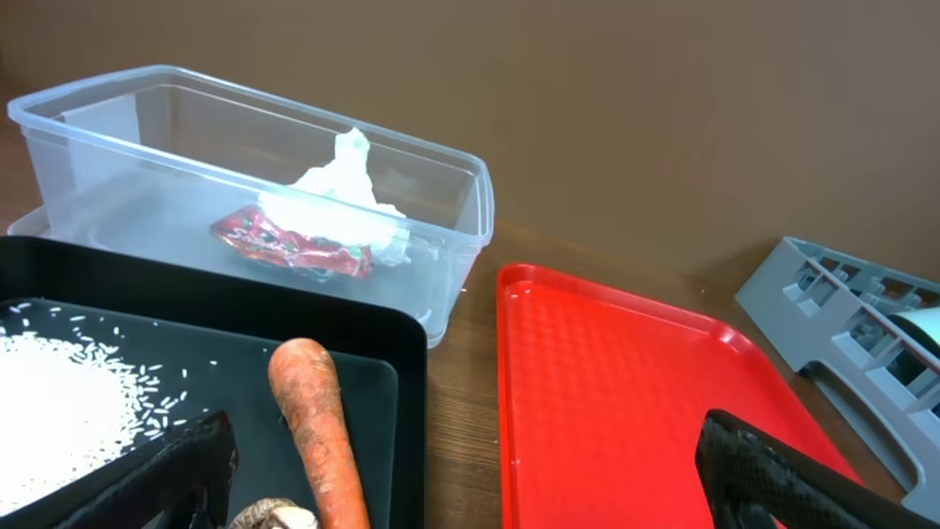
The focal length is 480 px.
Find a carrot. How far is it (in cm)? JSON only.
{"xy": [301, 369], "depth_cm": 27.2}
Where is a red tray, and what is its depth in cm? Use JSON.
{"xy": [622, 365], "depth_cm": 43.2}
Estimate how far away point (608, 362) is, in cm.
43.1
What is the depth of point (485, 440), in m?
0.315
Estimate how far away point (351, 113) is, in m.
0.562
